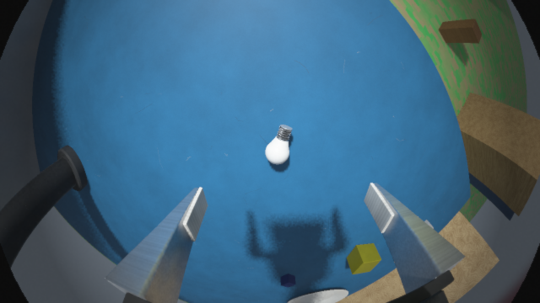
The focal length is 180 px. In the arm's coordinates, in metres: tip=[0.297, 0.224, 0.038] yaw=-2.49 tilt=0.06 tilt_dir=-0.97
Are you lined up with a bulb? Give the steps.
Bulb: at (279, 146)
Spot straight below the gripper: (281, 149)
Offset right in the picture ≈ -0.002 m
Offset up in the picture ≈ 0.002 m
Picture right, in the arm's axes = (cos(yaw), sin(yaw)) = (cos(-2.49), sin(-2.49)) = (-0.795, -0.606)
Picture up, in the arm's axes = (-sin(yaw), cos(yaw)) = (0.606, -0.795)
Move = offset right × picture right + offset up × picture up = -0.002 × (-0.795, -0.606) + 0.002 × (0.606, -0.795) = (0.003, 0.000) m
Goal = tip + move = (0.297, 0.224) + (0.003, 0.000) = (0.300, 0.224) m
Distance to move = √(0.003² + 0.000²) = 0.003 m
Lined up (within 0.02 m)? 0.003 < 0.02, so yes
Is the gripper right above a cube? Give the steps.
Cube: at (288, 280)
Spot straight below the gripper: (281, 149)
Offset right in the picture ≈ 0.019 m
Offset up in the picture ≈ -0.270 m
Picture right, in the arm's axes = (cos(yaw), sin(yaw)) = (cos(-2.49), sin(-2.49)) = (-0.795, -0.606)
Picture up, in the arm's axes = (-sin(yaw), cos(yaw)) = (0.606, -0.795)
Move = offset right × picture right + offset up × picture up = 0.019 × (-0.795, -0.606) + (-0.270) × (0.606, -0.795) = (-0.179, 0.203) m
Goal = tip + move = (0.297, 0.224) + (-0.179, 0.203) = (0.118, 0.427) m
Distance to move = √((-0.179)² + 0.203²) = 0.271 m
Lined up (within 0.02 m)? 0.271 ≥ 0.02, so no
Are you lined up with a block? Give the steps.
Block: at (363, 258)
Spot straight below the gripper: (281, 149)
Offset right in the picture ≈ 0.136 m
Offset up in the picture ≈ -0.189 m
Picture right, in the arm's axes = (cos(yaw), sin(yaw)) = (cos(-2.49), sin(-2.49)) = (-0.795, -0.606)
Picture up, in the arm's axes = (-sin(yaw), cos(yaw)) = (0.606, -0.795)
Move = offset right × picture right + offset up × picture up = 0.136 × (-0.795, -0.606) + (-0.189) × (0.606, -0.795) = (-0.223, 0.068) m
Goal = tip + move = (0.297, 0.224) + (-0.223, 0.068) = (0.074, 0.292) m
Distance to move = √((-0.223)² + 0.068²) = 0.233 m
Lined up (within 0.02 m)? 0.233 ≥ 0.02, so no
